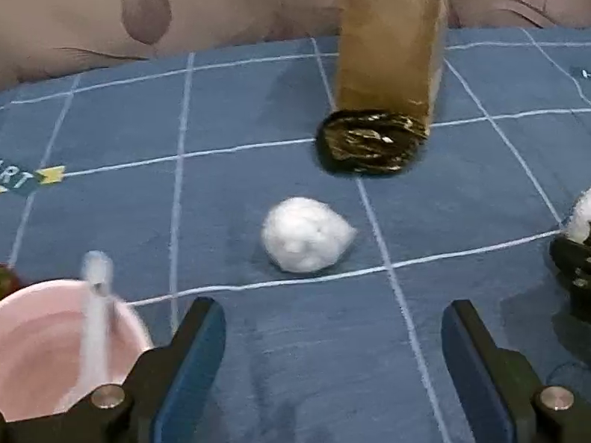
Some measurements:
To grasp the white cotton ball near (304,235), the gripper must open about 4.4cm.
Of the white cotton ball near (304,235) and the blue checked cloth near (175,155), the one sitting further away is the blue checked cloth.
